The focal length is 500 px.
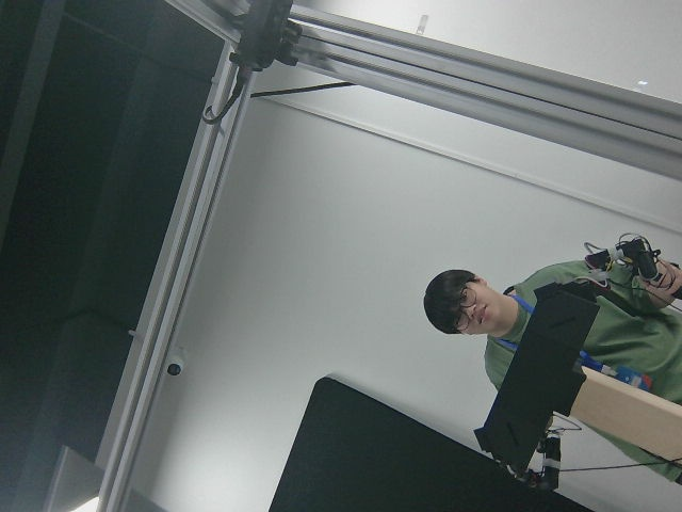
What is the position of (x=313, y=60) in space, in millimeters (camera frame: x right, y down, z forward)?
(-47, -333, 833)

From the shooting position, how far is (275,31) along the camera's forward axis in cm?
70.7

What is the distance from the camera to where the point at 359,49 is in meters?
0.761

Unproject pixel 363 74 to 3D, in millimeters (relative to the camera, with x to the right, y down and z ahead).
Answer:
(35, -287, 770)

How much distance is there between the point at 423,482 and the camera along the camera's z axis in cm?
148.4

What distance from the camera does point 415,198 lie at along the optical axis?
1581 millimetres

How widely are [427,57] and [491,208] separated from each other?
0.909 meters

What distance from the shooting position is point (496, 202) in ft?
4.913

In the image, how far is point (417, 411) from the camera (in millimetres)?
1568

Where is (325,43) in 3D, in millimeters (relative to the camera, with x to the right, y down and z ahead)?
(-26, -349, 803)

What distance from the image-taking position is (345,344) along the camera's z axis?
1.656 meters

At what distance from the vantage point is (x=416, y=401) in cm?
157.0

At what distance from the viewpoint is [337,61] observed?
0.800 metres
